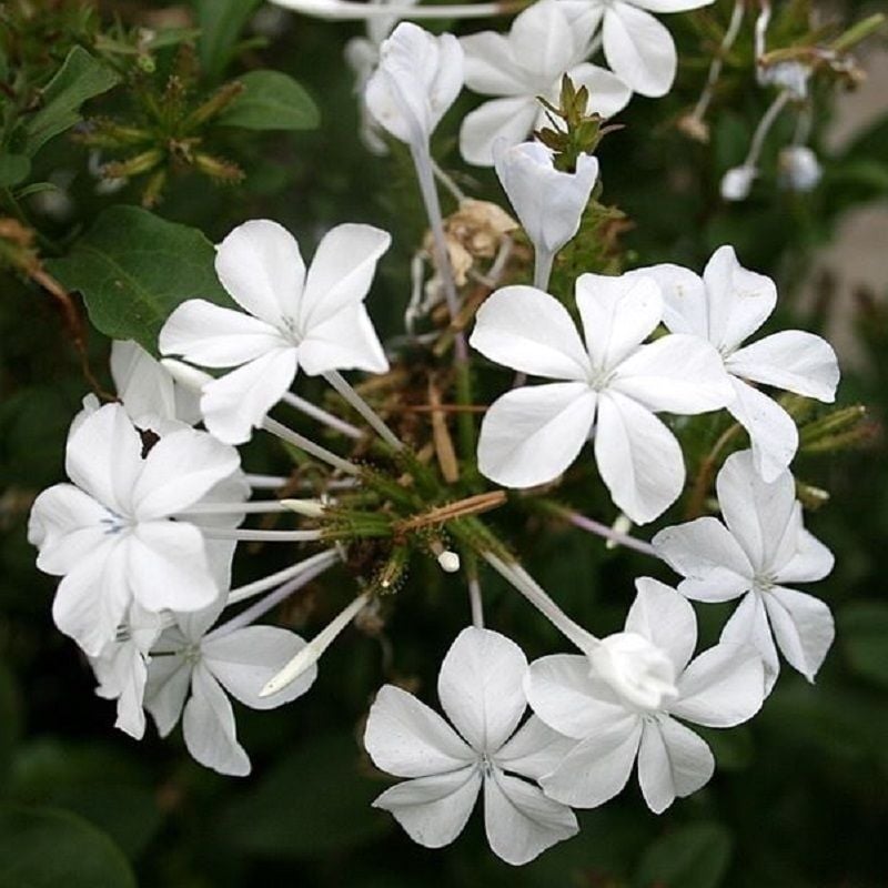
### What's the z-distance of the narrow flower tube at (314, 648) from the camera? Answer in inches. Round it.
approximately 10 in

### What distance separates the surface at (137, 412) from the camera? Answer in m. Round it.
approximately 0.25 m

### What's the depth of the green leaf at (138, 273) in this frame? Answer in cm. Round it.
approximately 26 cm

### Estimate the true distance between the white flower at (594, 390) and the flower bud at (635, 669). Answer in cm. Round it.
approximately 3 cm

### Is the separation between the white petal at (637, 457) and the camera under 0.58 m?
yes

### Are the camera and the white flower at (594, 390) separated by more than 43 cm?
no

